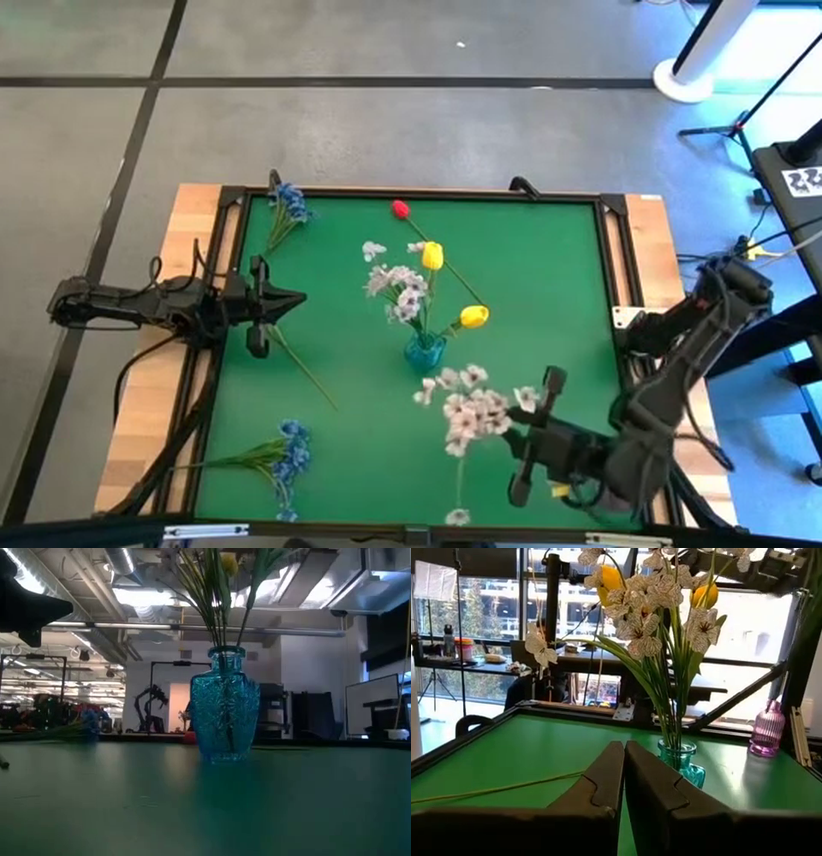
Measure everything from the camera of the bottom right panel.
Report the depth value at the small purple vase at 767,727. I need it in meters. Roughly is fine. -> ~0.64m
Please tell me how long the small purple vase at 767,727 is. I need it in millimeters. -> ~139mm
